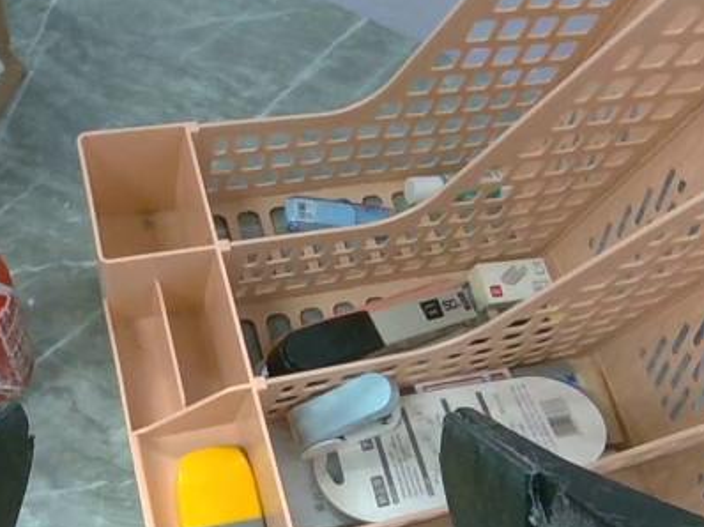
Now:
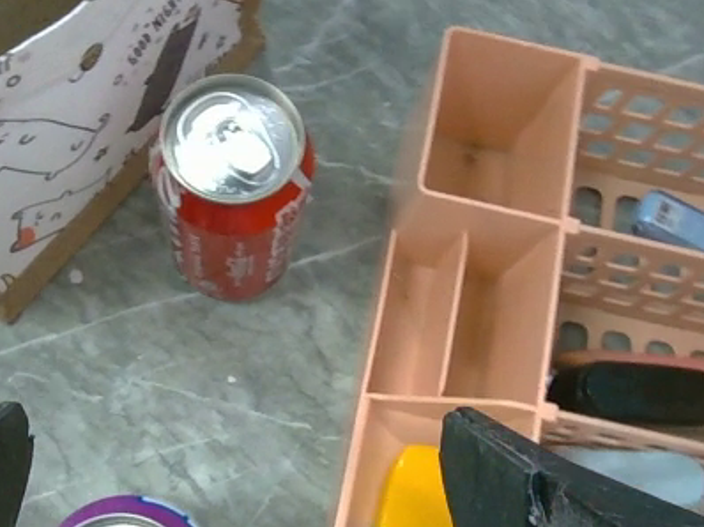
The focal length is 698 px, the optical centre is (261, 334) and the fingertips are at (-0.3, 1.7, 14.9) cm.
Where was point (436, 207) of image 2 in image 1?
[123, 270]
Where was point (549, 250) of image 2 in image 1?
[217, 269]
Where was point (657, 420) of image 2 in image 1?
[346, 357]
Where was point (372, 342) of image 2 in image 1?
[122, 392]
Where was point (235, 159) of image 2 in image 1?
out of view
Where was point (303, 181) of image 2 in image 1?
[4, 289]
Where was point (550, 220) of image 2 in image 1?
[208, 247]
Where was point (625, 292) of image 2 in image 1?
[296, 277]
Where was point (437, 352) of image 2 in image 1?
[173, 377]
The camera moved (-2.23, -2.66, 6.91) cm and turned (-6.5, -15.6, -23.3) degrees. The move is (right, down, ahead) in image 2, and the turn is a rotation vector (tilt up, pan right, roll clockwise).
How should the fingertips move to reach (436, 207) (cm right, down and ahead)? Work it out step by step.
Match in image 1: (123, 270)
Lens distortion: small
Corrected for the turn = (123, 270) rotated by (6.5, 15.6, 23.3) degrees = (362, 180)
Parallax in x = 362 - 436 = -74 px
Pixels from centre = 362 - 261 = 101 px
Depth = (focal length · move right - pixels from centre · move ahead) / parallax = (698 · (-2.23) - 101 · 6.91) / (-74) = (-1556.54 - 697.91) / (-74) = -2254.45 / (-74) = 30.5 cm
Right of the camera = (x - centre x) · depth / focal length = (436 - 261) · 30.5 / 698 = 7.6 cm
Down from the camera = (y - centre y) · depth / focal length = (207 - 334) · 30.5 / 698 = -5.5 cm
From the fingertips = (right, down, depth) - fingertips = (7.6, -5.5, 30.5) - (-0.3, 1.7, 14.9) = (7.9, -7.2, 15.6) cm
Between the fingers? no
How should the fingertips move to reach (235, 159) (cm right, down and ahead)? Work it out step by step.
Match in image 1: out of view, so can't triangulate
Depth ≈ 25.9 cm
Right of the camera = (x - centre x) · depth / focal length = (235 - 261) · 25.9 / 698 = -1.0 cm
Down from the camera = (y - centre y) · depth / focal length = (159 - 334) · 25.9 / 698 = -6.5 cm
From the fingertips = (right, down, depth) - fingertips = (-1.0, -6.5, 25.9) - (-0.3, 1.7, 14.9) = (-0.7, -8.2, 11.0) cm
Between the fingers? no
